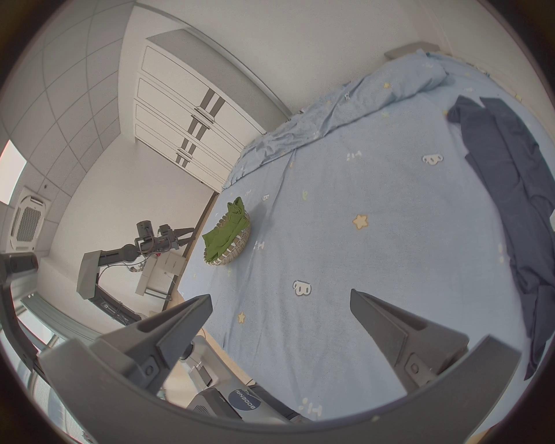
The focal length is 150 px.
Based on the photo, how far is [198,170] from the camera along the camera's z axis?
6.845ft

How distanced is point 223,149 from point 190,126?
468 millimetres

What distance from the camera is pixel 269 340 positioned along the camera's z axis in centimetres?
30.5

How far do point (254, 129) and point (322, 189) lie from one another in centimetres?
118.2

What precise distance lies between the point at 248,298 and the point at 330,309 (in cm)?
26.3

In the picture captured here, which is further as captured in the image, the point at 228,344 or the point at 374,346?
the point at 228,344

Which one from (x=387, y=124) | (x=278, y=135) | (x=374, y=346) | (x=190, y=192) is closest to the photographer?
(x=374, y=346)

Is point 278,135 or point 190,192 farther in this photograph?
point 190,192

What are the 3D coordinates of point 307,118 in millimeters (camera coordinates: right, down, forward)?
(158, -538, 676)

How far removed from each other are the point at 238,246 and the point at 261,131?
3.918 feet

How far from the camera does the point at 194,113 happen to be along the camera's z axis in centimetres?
118.3

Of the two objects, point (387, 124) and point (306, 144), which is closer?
point (387, 124)

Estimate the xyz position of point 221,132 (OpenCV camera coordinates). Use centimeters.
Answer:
(-57.3, -93.6, 136.8)

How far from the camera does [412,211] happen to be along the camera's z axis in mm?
231

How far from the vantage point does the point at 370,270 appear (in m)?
0.245

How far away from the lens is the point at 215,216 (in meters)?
1.110

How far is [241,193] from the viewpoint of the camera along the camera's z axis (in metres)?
0.939

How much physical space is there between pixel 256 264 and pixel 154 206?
3.306 metres

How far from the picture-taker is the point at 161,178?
271.7 cm

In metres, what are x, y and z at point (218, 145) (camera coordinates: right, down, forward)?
(-0.670, -0.886, 1.536)

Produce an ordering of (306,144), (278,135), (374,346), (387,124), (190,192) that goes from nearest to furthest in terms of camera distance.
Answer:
(374,346) → (387,124) → (306,144) → (278,135) → (190,192)

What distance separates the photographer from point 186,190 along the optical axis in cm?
309.7

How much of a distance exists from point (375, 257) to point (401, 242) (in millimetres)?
55
